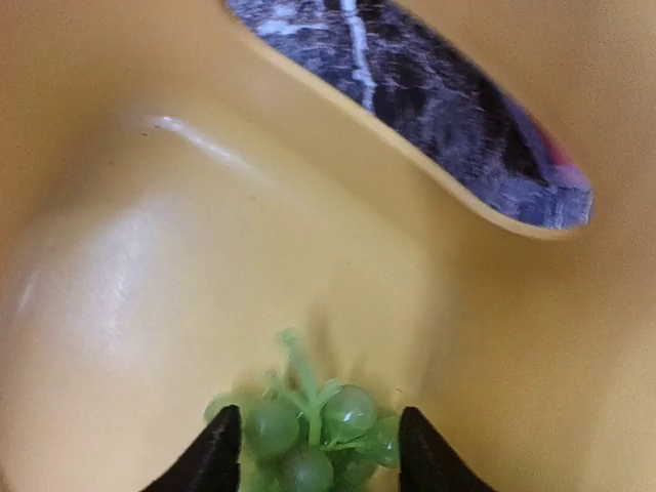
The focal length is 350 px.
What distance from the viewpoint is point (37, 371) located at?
115mm

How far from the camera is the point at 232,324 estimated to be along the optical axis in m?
0.125

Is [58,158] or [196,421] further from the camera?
[196,421]

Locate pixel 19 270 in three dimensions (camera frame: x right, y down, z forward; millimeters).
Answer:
(-125, 10, 110)

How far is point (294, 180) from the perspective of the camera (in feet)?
0.413

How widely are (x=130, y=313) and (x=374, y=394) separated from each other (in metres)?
0.100

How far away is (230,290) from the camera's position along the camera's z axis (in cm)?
12.4

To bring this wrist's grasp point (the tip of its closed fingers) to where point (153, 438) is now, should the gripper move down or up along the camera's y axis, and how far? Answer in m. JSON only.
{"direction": "down", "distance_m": 0.029}

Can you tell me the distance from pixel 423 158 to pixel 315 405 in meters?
0.103

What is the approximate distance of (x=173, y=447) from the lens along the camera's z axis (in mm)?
123

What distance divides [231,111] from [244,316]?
0.076 m

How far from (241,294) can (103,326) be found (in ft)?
0.195

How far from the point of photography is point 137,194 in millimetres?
119

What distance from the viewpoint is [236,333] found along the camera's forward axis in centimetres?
12.5

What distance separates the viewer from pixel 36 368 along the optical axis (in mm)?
115

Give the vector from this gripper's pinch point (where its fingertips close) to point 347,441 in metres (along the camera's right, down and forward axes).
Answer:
(0.010, 0.017, 0.017)

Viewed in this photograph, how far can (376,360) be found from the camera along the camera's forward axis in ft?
0.429

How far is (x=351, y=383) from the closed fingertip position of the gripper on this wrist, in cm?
3.8

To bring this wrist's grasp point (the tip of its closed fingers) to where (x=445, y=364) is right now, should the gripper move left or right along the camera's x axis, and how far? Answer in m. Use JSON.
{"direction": "right", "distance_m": 0.049}

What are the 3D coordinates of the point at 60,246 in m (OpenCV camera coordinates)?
(-0.104, 0.000, 0.115)

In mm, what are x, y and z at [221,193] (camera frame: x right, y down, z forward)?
(-35, -19, 123)

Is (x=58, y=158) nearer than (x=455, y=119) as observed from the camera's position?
Yes

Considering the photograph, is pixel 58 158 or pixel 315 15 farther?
pixel 315 15

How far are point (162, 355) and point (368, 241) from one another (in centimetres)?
9.0

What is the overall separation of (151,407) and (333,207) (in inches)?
4.29
